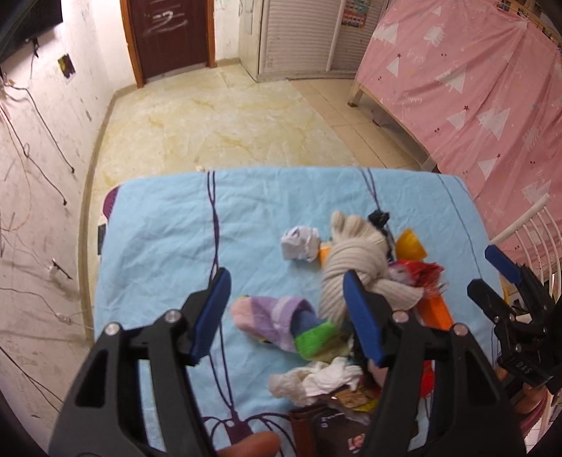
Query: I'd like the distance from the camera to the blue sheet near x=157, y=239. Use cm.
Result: 21.5 centimetres
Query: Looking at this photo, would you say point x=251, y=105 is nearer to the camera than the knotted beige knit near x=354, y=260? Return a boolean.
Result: false
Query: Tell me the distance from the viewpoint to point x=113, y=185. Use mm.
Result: 1111 millimetres
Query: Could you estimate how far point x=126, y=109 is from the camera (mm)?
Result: 1478 millimetres
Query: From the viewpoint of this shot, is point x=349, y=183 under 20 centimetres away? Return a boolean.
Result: false
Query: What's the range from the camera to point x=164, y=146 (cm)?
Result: 128.6 centimetres
